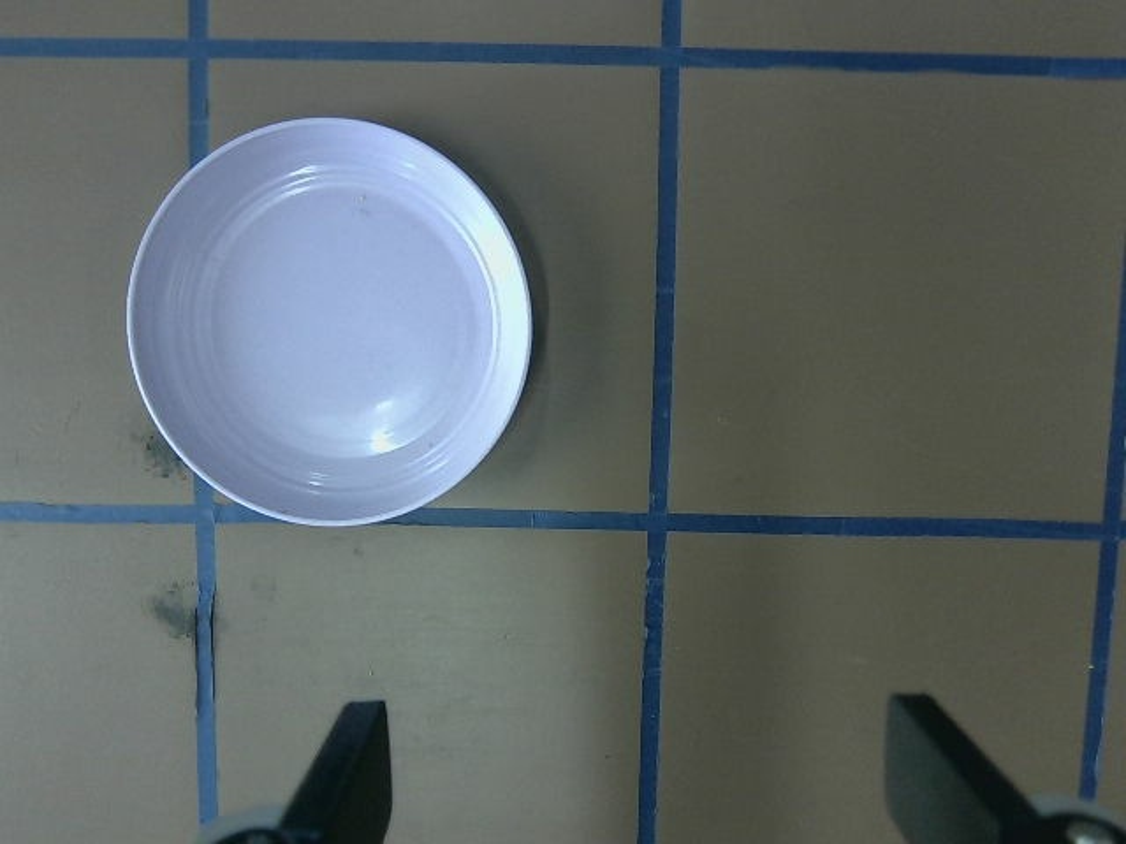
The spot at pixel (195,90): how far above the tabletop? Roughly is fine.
0 in

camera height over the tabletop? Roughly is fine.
17 in

